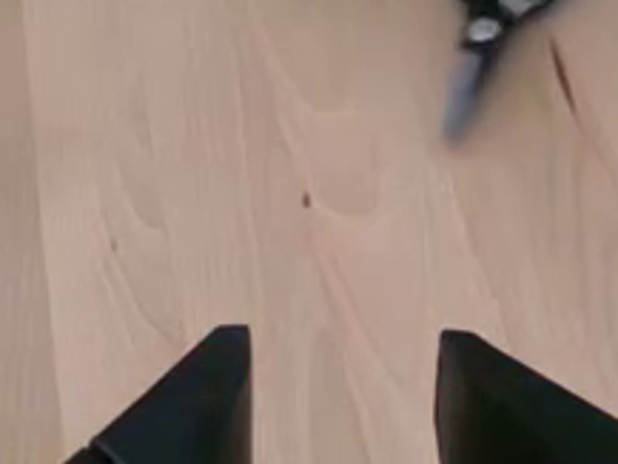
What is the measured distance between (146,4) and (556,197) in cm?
17.9

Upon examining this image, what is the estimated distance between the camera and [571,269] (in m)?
0.26

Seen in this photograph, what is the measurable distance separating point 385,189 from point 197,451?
0.22m

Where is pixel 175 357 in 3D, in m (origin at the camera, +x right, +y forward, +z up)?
(-0.042, 0.288, -0.039)

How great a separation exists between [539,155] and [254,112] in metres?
0.10

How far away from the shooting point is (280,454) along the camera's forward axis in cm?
26.4

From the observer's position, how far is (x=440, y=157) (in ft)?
0.94

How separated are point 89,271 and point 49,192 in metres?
0.04

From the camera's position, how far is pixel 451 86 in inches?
11.65

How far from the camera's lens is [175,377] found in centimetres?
9.0

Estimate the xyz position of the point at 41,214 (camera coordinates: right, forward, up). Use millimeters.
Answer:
(-97, 331, 6)

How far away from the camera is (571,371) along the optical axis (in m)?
0.25

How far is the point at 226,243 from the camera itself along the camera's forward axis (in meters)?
0.30

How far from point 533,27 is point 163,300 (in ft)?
0.48

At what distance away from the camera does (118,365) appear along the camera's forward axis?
0.964ft

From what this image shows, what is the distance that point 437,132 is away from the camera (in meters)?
0.29

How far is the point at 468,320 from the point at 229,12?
0.15m

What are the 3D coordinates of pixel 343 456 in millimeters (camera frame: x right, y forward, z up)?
(9, 258, -62)
